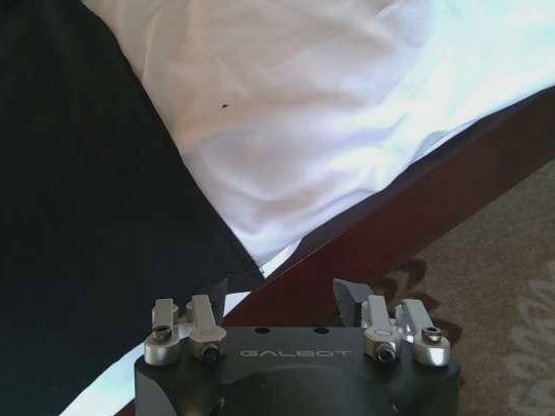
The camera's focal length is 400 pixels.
Which sits in front relative to the camera, the spot at pixel (x=507, y=357) or the spot at pixel (x=525, y=1)? Format: JSON
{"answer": "spot at pixel (x=525, y=1)"}
How distant is the spot at pixel (x=507, y=357) from the spot at pixel (x=226, y=103)? [mm] Format: JSON
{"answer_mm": 720}
Say the depth of the spot at pixel (x=470, y=269). [mm] Format: JSON
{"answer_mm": 735}
What's the camera's distance to the spot at pixel (x=60, y=211)? [mm] Format: JSON
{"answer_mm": 281}
